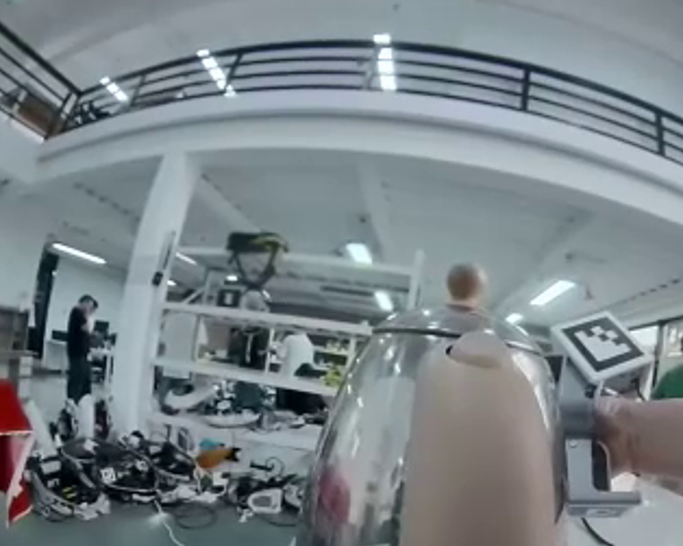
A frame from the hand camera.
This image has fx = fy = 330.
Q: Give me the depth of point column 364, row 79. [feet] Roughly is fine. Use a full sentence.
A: The camera sees point column 364, row 79 at a depth of 9 feet.
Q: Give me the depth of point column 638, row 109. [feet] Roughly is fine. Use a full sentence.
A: The camera sees point column 638, row 109 at a depth of 7 feet.
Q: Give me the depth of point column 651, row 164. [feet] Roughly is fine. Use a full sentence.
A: The camera sees point column 651, row 164 at a depth of 6 feet.
